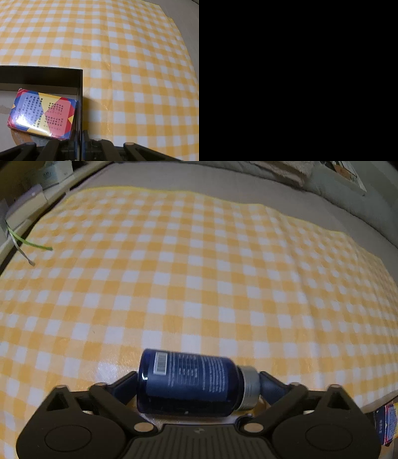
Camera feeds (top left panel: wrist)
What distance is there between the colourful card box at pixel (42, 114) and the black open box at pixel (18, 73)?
roughly 2.6 inches
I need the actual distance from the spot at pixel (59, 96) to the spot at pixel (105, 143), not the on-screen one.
roughly 5.0 inches
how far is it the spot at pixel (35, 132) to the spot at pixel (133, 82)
roughly 7.6 inches
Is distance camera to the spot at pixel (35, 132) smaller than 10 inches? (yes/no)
yes
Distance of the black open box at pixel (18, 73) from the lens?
roughly 7.0 inches
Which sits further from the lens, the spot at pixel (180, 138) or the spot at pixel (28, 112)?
the spot at pixel (180, 138)
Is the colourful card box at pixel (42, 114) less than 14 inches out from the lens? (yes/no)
yes
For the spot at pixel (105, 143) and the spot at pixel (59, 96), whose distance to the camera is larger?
the spot at pixel (59, 96)
